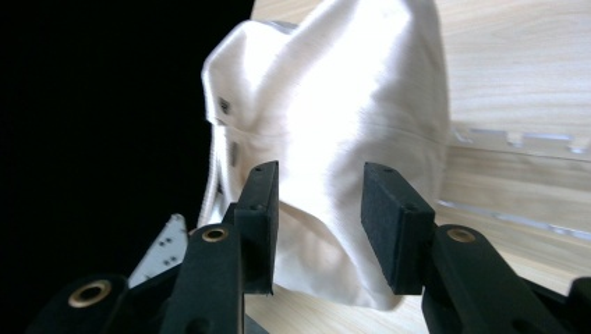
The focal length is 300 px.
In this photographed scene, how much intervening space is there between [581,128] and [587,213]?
7.0cm

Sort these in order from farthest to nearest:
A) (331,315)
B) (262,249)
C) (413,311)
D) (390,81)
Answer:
(331,315)
(413,311)
(390,81)
(262,249)

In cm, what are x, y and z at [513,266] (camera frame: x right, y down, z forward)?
(19.7, 9.0, 27.1)

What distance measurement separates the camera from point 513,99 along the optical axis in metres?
0.287

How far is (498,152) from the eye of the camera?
289 millimetres

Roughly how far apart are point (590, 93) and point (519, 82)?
0.168 feet

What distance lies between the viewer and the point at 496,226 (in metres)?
0.283

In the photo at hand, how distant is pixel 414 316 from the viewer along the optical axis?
0.310 meters

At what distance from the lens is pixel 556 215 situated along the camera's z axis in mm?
255

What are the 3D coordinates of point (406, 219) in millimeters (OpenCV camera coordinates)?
(28, 13, 76)

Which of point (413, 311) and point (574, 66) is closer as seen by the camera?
point (574, 66)

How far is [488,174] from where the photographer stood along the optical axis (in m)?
0.292

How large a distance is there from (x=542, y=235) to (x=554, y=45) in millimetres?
172

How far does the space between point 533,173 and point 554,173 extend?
14mm

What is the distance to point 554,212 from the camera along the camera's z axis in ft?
0.841

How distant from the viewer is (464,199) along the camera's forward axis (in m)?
0.304

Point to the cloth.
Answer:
(342,131)

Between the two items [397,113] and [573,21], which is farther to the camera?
[573,21]
